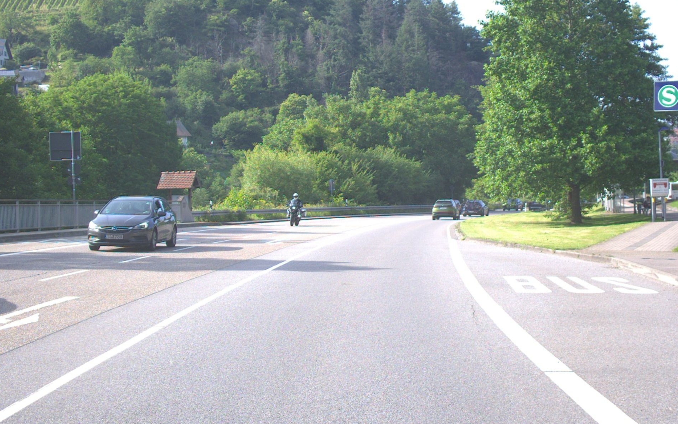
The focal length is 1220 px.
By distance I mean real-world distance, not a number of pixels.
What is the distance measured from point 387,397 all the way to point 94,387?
2.37 metres

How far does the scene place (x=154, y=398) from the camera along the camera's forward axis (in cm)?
940

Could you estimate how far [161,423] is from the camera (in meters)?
8.28

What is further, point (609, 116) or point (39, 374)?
point (609, 116)

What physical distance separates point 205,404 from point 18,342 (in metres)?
4.31

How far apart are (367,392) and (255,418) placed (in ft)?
4.65

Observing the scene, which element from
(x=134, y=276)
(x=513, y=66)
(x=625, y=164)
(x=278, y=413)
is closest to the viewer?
(x=278, y=413)

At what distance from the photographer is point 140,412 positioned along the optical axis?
8.72 meters

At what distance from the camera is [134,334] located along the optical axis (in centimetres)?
1353

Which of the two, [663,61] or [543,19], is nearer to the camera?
[543,19]

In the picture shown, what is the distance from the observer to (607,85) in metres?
62.7

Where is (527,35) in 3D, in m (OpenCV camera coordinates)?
(9.81, -9.14, 63.61)

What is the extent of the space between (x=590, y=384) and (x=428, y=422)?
230cm

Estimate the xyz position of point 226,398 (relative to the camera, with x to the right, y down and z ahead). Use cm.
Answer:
(-86, 141, 930)

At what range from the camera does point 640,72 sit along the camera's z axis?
62088mm

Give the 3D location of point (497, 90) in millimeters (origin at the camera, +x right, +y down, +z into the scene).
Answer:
(9483, -7199, 73090)

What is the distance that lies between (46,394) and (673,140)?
187 ft

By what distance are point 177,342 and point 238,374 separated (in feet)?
7.78

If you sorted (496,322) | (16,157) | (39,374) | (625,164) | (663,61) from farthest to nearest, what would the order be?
(663,61)
(625,164)
(16,157)
(496,322)
(39,374)

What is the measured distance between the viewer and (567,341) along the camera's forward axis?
13.2 metres

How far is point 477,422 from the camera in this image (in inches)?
333

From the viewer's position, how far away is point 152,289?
19.8 m

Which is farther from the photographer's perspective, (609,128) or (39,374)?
(609,128)
